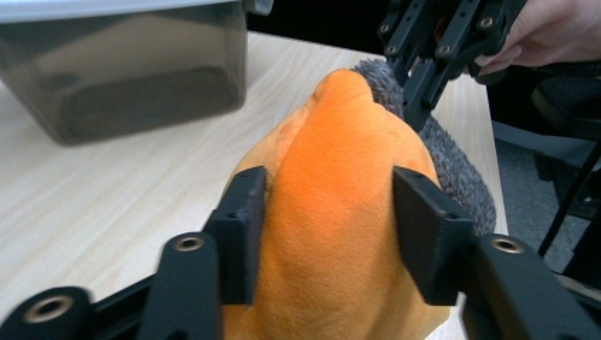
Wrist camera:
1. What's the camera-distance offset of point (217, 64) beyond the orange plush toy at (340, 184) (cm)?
Depth difference is 21.0 cm.
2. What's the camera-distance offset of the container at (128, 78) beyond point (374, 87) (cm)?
Depth difference is 11.9 cm.
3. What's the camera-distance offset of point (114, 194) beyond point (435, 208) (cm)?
Depth difference is 18.4 cm.
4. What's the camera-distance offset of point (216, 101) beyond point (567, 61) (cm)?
Depth difference is 8.9 cm.
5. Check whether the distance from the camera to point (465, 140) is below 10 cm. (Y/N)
N
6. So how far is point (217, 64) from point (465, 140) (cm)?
Approximately 26.6 cm.
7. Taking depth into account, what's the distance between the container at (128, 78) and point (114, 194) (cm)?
10.4 cm
